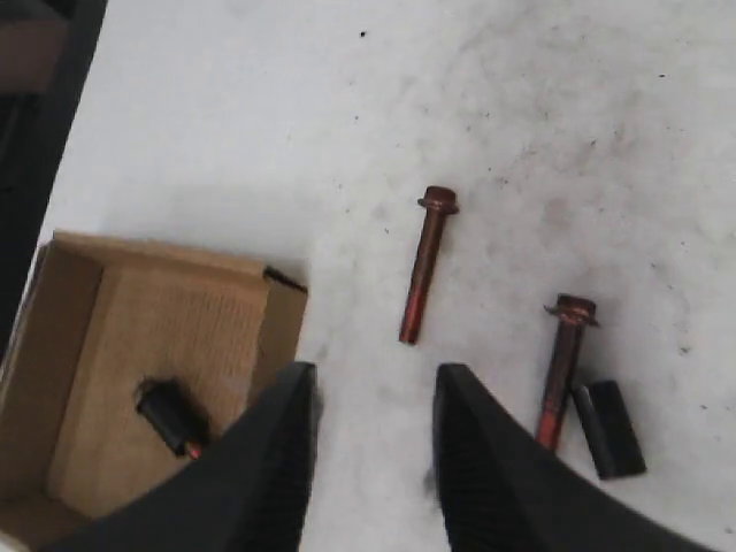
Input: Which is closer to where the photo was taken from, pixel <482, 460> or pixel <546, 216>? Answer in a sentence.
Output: It looks like pixel <482, 460> is nearer.
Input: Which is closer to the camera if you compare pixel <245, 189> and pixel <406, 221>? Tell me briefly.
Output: Pixel <406, 221>.
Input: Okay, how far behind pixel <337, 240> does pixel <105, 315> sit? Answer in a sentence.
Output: Depth difference is 0.048m.
